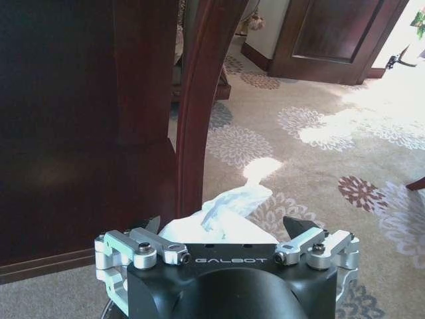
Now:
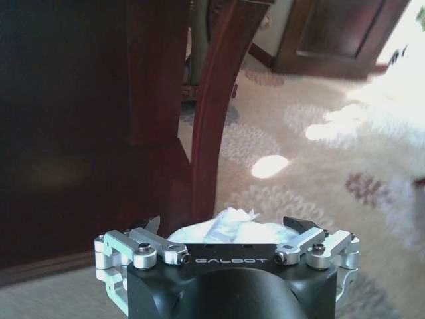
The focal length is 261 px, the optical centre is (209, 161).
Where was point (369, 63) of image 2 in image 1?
[365, 68]
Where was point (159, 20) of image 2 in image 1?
[147, 17]
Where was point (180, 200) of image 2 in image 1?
[167, 200]
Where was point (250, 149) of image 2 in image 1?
[242, 151]
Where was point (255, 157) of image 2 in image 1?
[247, 158]
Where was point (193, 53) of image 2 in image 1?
[185, 52]
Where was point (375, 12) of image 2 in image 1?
[370, 16]
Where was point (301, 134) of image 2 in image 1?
[294, 137]
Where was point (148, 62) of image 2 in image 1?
[136, 60]
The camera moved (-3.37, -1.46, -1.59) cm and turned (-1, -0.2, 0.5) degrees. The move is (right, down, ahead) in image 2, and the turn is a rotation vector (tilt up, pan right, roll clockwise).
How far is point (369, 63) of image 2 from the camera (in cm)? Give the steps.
In image 1: (365, 68)
Lens distortion: small
With the camera's turn undone = (365, 68) rotated by (1, 0.2, -0.5) degrees = (366, 61)
Parallax in x = 366 − 369 = -3 px, too small to triangulate
Depth ≈ 204.5 cm
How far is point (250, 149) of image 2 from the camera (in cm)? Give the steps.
In image 1: (242, 151)
Lens distortion: small
With the camera's turn undone = (242, 151) rotated by (1, 0.2, -0.5) degrees = (243, 146)
Parallax in x = 243 − 250 = -7 px, too small to triangulate
Depth ≈ 117.6 cm
